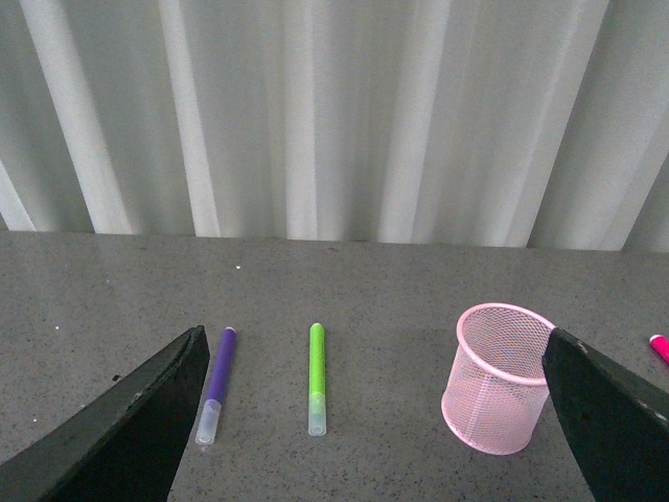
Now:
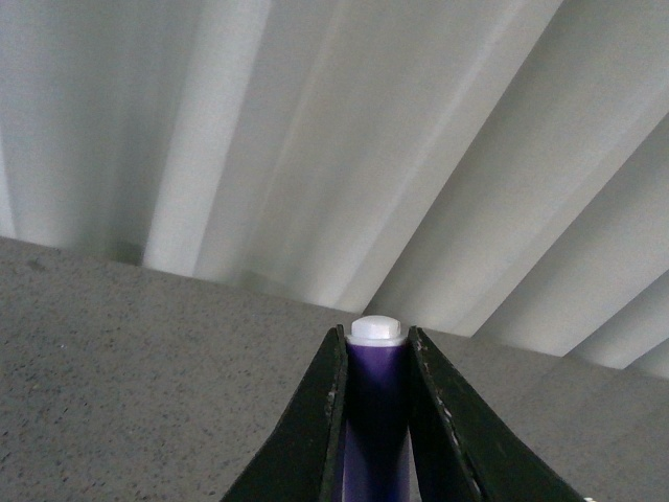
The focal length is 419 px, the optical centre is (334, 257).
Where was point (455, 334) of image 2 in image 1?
[603, 250]
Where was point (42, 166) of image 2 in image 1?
[329, 195]
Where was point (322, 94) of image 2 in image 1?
[466, 111]
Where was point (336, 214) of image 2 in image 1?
[491, 181]
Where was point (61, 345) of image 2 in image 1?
[365, 279]
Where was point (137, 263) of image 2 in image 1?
[372, 240]
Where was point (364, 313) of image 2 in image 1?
[527, 246]
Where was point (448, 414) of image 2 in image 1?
on the gripper
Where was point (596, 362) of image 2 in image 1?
out of view
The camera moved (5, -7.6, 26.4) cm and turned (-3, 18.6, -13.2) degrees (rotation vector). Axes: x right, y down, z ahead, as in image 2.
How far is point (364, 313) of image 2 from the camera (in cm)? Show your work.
Match in image 1: (527, 246)
Lens distortion: small
With the camera's turn undone = (527, 246) rotated by (3, -18.6, 13.2) degrees = (380, 252)
Shift in y = 252 - 313 = -61 px
Pixels from centre = 252 - 257 = -5 px
Depth = (focal length * move down - pixels from centre * move ahead) / shift = (419 * (-7.6) - (-5) * 26.4) / (-61) = (-3184.4 - (-132)) / (-61) = -3052.4 / (-61) = 50.0 cm
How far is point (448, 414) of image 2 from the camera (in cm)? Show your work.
Match in image 1: it moves with the camera, so can't triangulate
Depth by eye ≈ 6.9 cm
